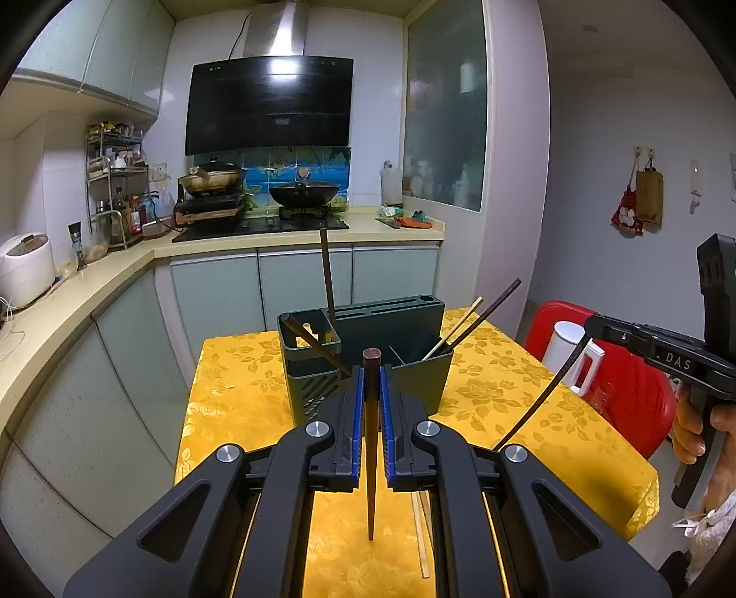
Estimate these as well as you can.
> Depth to the point at (423, 276), please.
(a) 726 mm
(b) 428 mm
(c) 1233 mm
(c)
> Where along the depth axis is the point at (586, 320), counting from the camera?
(a) 482 mm
(b) 297 mm
(c) 183 mm
(d) 781 mm
(c)
> Of the two, the point at (209, 222) and the point at (197, 211), which is closest to the camera?
(a) the point at (209, 222)
(b) the point at (197, 211)
(b)
> What's the distance to the point at (485, 306) from the camera position?
(a) 2088 mm
(b) 1042 mm
(b)
> Do you think the point at (209, 217) or the point at (342, 525) is closer to the camera?
(a) the point at (342, 525)
(b) the point at (209, 217)
(a)
